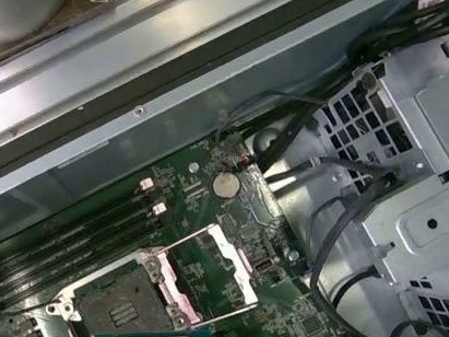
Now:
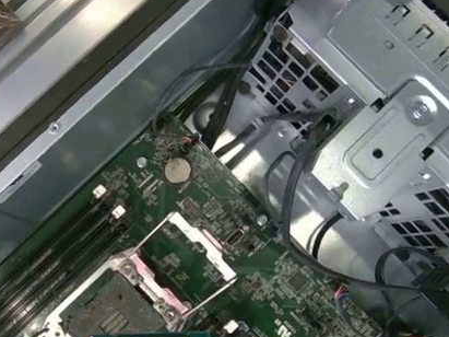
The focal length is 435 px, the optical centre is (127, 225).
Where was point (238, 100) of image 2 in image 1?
[303, 134]
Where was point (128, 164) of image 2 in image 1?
[180, 166]
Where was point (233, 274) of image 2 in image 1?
[255, 299]
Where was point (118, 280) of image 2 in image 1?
[139, 274]
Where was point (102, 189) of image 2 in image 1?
[149, 183]
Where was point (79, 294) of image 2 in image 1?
[98, 276]
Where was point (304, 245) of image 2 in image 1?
[327, 292]
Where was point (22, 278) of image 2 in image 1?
[48, 245]
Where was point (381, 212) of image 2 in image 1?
[412, 282]
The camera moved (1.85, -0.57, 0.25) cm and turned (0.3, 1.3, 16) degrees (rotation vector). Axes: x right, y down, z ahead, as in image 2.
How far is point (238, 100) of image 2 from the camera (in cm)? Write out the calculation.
Same point in image 1: (303, 134)
Lens distortion: small
Corrected for the turn = (303, 134) rotated by (-0.3, -1.3, -16) degrees = (260, 94)
Disparity in x = 260 - 238 = 22 px
Pixels from centre = 260 - 127 = 133 px
Depth = (focal length · move right - pixels from centre · move ahead) / disparity = (435 · 1.85 - 133 · 0.25) / 22 = (804.75 - 33.25) / 22 = 771.5 / 22 = 35.1 cm
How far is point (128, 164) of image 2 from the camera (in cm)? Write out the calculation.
Same point in image 1: (180, 166)
Lens distortion: small
Corrected for the turn = (180, 166) rotated by (-0.3, -1.3, -16) degrees = (152, 157)
Disparity in x = 152 - 128 = 24 px
Pixels from centre = 152 - 127 = 25 px
Depth = (focal length · move right - pixels from centre · move ahead) / disparity = (435 · 1.85 - 25 · 0.25) / 24 = (804.75 - 6.25) / 24 = 798.5 / 24 = 33.3 cm
